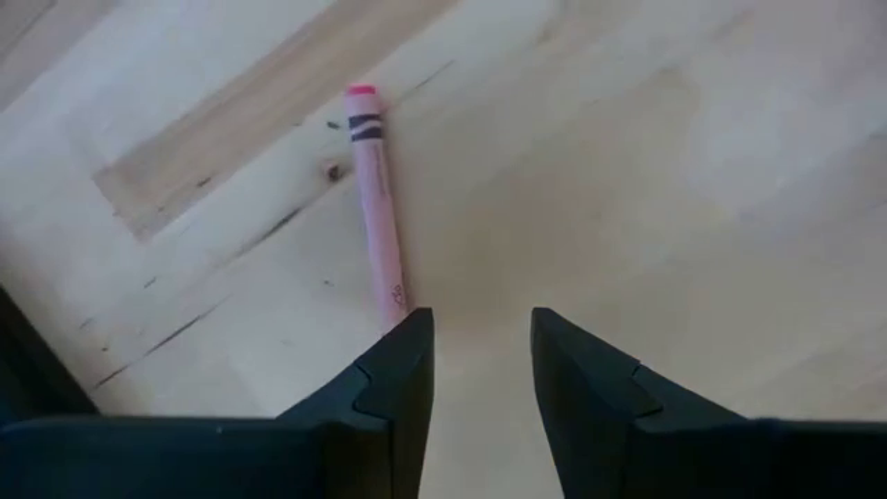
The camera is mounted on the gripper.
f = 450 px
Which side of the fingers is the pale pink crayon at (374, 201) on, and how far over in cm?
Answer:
Just about 3cm to the left.
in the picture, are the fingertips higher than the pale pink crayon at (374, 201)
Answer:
No.
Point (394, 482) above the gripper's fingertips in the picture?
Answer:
No.
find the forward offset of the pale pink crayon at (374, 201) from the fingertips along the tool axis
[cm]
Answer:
Around 3cm to go.
